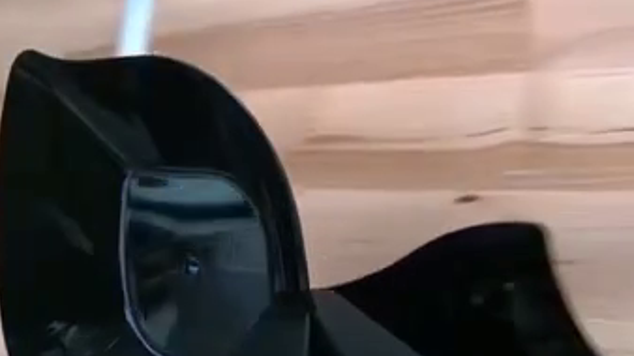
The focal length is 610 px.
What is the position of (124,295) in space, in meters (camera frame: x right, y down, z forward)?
(-0.045, 0.027, 0.137)

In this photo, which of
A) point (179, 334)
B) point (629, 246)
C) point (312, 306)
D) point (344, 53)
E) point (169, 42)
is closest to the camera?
point (312, 306)

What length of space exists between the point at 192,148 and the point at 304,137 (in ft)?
0.403

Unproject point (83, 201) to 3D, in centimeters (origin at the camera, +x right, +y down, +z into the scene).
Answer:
(-5.5, 0.6, 14.0)

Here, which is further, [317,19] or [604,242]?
[317,19]

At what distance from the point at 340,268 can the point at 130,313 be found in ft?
0.373

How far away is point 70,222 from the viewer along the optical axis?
0.141 m

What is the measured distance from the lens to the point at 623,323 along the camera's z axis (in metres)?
0.205

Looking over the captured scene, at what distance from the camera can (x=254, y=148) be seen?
0.129 m

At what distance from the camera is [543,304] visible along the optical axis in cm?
21.0

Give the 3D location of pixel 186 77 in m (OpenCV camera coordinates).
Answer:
(-0.029, -0.022, 0.133)

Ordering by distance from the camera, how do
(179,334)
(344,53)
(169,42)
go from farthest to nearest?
(169,42) > (344,53) > (179,334)

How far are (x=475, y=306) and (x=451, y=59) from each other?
0.307 ft

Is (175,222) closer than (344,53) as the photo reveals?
Yes

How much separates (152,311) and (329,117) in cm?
13.6

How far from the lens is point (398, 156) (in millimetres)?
240

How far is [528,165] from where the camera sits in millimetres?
225

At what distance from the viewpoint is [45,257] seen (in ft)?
0.464

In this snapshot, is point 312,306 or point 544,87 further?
point 544,87

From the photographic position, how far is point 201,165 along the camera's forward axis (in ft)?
0.435

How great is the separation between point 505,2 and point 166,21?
0.492 ft

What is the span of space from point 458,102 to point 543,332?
88mm

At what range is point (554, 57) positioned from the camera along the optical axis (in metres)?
0.229
